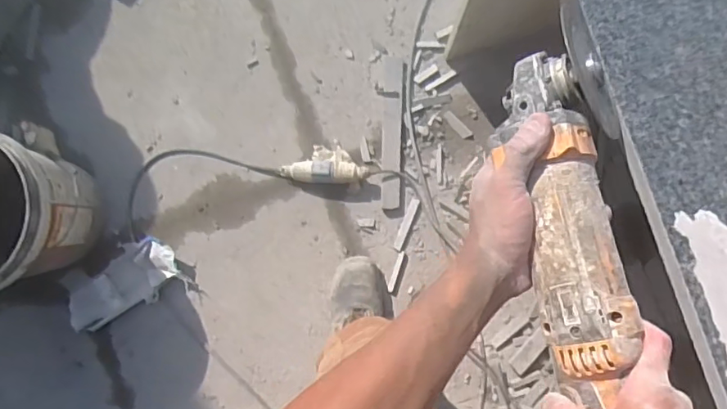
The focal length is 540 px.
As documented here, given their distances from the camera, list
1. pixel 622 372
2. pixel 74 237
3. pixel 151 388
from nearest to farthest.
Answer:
pixel 622 372, pixel 74 237, pixel 151 388

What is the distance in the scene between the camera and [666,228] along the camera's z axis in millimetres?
437

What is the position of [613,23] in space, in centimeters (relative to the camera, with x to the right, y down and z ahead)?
(20.8, -15.1, 44.8)

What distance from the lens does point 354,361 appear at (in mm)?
362

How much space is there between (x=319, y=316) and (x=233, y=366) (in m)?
0.215

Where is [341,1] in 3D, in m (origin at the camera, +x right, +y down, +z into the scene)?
(-0.048, -0.449, 1.188)

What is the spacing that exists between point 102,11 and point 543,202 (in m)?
1.087

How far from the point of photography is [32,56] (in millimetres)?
1106

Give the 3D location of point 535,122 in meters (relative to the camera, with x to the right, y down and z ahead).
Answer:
(0.123, -0.059, 0.385)

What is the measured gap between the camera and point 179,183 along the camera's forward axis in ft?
3.787

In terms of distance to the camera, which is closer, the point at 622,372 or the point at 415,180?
the point at 622,372

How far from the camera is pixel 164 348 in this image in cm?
115.4

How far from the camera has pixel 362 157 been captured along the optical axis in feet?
3.873

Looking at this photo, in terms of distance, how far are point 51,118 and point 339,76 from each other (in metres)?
0.598

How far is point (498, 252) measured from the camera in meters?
0.389

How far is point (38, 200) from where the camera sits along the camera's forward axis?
0.889 metres

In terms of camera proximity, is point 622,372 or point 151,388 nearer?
point 622,372

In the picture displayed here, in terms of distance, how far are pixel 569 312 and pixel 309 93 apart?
2.984 feet

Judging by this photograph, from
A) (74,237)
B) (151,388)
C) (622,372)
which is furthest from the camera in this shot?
(151,388)

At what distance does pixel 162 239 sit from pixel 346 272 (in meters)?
0.392

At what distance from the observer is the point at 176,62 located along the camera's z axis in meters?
1.161

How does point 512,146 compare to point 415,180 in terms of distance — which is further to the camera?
point 415,180

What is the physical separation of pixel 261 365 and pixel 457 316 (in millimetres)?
903
